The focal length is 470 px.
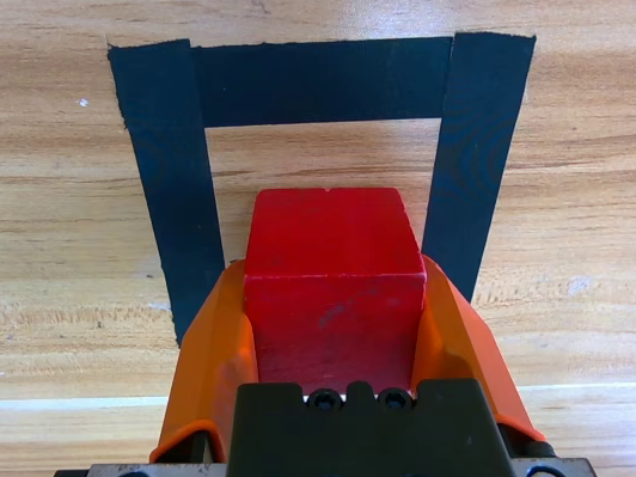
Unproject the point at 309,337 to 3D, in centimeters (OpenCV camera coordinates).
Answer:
(-0.2, 2.3, 11.0)

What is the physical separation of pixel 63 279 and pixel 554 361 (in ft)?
0.587

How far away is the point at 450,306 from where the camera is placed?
10.8 centimetres

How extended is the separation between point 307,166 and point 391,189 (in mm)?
24

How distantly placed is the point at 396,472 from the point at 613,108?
113 mm

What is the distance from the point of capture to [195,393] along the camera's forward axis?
87 millimetres

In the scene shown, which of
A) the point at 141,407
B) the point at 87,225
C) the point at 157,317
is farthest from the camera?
the point at 141,407

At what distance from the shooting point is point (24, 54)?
0.110 m

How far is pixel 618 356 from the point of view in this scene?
181 mm

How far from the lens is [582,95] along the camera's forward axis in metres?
0.124

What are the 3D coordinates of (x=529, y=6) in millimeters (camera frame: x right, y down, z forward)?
(49, -54, 111)

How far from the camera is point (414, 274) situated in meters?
0.102

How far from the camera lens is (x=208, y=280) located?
0.151 metres

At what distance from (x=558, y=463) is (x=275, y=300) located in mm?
60

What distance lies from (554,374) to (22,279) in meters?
0.196

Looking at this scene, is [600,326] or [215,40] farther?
[600,326]

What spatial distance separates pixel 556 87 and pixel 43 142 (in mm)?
135

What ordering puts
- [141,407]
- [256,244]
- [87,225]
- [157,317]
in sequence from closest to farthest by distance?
1. [256,244]
2. [87,225]
3. [157,317]
4. [141,407]

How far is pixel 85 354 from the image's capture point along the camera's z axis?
0.168m

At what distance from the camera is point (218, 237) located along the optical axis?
14.2 cm

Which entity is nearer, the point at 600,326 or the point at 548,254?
the point at 548,254

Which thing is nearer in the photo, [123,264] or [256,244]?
[256,244]

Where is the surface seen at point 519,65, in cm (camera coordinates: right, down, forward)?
(5.0, -4.3, 11.8)
